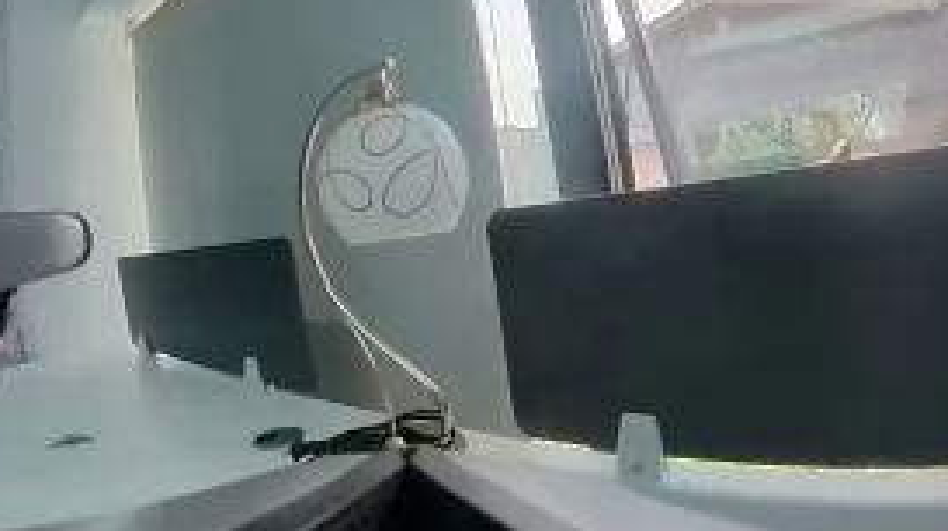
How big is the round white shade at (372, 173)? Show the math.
Physical span ≈ 12.5 cm
Opposite edges: (316, 180), (468, 163)
Span in the image = √((468 − 316)² + (180 − 163)²) = 153 px
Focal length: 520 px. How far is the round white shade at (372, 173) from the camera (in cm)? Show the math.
Distance = focal length × physical span ÷ span in the image = 520 × 12.5 ÷ 153 = 42.5 cm
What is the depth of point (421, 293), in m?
0.815
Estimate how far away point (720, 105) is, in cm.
68.7
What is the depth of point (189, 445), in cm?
61.5
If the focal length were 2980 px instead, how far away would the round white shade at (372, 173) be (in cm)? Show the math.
Distance = focal length × physical span ÷ span in the image = 2980 × 12.5 ÷ 153 = 243.5 cm
